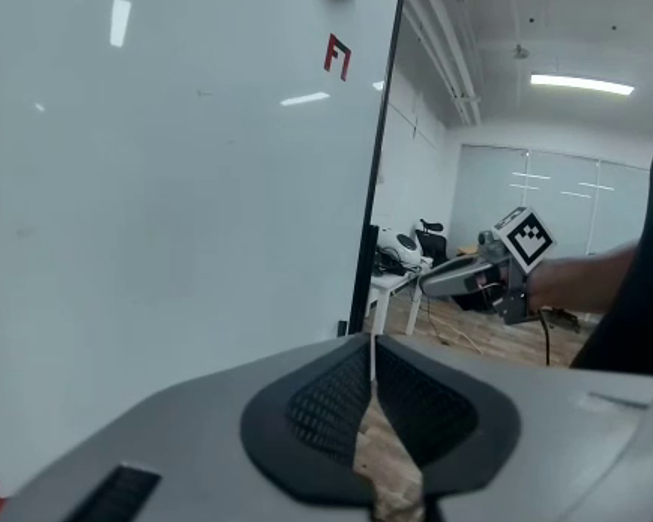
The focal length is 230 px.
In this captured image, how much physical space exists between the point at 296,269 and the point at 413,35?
9.919ft

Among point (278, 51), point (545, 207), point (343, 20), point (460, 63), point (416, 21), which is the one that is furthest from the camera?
point (545, 207)

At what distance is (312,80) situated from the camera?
0.764ft

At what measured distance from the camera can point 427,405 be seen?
73 mm

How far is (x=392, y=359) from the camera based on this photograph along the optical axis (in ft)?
0.30

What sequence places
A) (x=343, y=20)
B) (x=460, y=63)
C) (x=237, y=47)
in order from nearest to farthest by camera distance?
1. (x=237, y=47)
2. (x=343, y=20)
3. (x=460, y=63)

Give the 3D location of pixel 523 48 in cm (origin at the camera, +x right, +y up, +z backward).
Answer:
(181.2, 197.9, -105.5)

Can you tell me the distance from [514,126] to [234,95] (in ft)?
12.82

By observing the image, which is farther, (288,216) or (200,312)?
(288,216)

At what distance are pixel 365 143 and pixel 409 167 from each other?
2.35 m

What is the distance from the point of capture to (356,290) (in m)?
0.46

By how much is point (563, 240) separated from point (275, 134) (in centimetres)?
377.8

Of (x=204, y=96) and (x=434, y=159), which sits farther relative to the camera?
(x=434, y=159)

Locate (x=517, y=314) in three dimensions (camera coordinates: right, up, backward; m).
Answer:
(0.268, -0.088, -0.259)

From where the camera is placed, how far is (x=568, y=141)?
5.736ft

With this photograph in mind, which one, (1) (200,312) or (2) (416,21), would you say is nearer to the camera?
(1) (200,312)

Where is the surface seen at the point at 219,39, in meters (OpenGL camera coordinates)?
(-0.110, 0.198, -0.146)

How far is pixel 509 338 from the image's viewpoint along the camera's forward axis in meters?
1.94

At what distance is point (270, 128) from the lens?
22.3cm

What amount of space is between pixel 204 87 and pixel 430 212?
3.41 metres

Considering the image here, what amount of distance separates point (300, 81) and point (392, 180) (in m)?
2.15

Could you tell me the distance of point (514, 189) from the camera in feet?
8.12

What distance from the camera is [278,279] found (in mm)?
302
